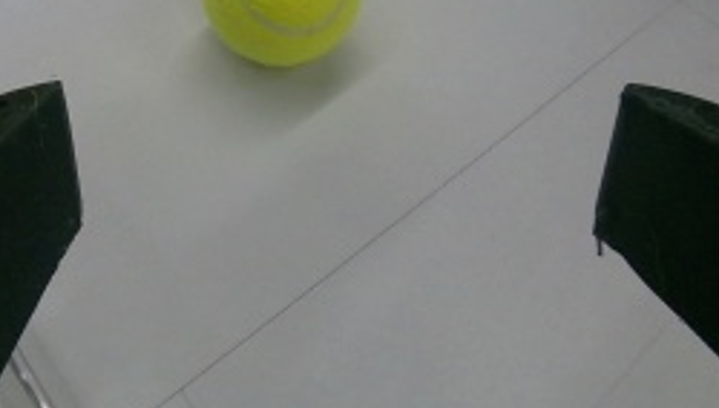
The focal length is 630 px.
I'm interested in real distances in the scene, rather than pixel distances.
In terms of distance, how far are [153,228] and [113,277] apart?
0.075 feet

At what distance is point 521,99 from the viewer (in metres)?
0.28

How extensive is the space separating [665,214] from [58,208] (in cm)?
8.6

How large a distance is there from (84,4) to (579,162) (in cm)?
23.2

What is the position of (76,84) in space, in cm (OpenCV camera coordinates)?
(-12.0, -5.0, 25.2)

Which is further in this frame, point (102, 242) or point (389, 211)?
point (389, 211)

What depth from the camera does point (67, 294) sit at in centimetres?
20.9

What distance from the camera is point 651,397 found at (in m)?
0.23

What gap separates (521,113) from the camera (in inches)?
11.03

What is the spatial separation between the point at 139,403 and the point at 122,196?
3.03 inches

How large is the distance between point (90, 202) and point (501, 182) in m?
0.16

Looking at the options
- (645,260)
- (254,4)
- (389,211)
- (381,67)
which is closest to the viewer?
(645,260)

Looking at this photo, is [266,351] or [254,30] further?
[254,30]

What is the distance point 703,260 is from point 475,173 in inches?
7.02

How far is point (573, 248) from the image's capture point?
252mm

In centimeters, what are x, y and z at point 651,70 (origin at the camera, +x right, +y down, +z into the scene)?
(13.7, -6.4, 30.5)

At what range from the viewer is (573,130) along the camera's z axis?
0.28 metres

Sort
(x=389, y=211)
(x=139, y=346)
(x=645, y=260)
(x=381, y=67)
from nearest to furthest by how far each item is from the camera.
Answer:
(x=645, y=260) < (x=139, y=346) < (x=389, y=211) < (x=381, y=67)

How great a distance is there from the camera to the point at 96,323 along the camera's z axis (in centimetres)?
20.6

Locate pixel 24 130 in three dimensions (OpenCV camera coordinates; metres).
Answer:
(-0.045, -0.010, 0.080)

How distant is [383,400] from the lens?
0.21 meters

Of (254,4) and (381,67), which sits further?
(381,67)

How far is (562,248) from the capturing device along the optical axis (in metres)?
0.25
